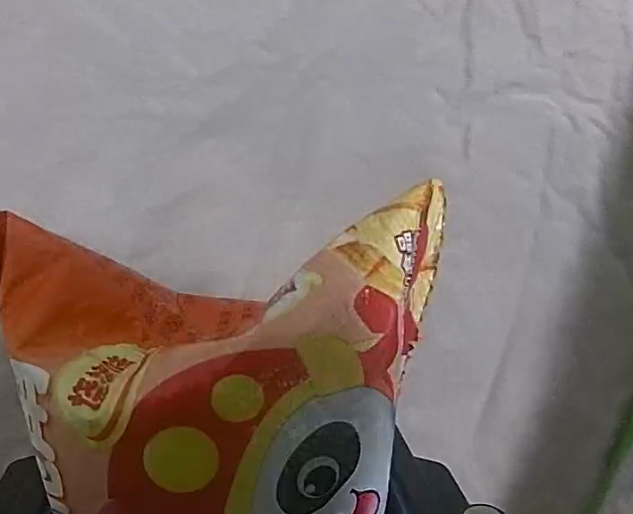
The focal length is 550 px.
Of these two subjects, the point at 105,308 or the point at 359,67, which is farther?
the point at 359,67

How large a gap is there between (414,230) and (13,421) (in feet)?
0.586

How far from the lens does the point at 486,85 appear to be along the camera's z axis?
0.681ft

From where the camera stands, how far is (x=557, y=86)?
210 millimetres

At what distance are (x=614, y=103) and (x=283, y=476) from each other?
0.709ft

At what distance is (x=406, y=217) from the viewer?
0.317ft

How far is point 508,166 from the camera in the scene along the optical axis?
0.206 m

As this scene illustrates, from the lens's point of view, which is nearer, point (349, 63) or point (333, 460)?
point (333, 460)

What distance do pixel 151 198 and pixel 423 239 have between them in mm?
129

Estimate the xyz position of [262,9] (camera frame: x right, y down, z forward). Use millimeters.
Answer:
(-19, -99, 206)

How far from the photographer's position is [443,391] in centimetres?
19.9

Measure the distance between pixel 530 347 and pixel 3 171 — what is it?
0.220m

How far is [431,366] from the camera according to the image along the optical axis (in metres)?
0.199

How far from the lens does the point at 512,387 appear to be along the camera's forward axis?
201 millimetres

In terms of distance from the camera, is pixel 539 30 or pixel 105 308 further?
pixel 539 30

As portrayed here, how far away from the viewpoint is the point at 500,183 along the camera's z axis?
0.673 feet

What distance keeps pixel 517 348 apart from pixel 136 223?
15.1 centimetres

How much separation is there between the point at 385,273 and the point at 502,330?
13.2 cm

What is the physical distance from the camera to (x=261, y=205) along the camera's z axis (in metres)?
0.199

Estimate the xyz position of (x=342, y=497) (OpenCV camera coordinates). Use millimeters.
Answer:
(5, 37, 80)

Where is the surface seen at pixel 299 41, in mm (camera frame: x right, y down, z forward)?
(-5, -84, 206)
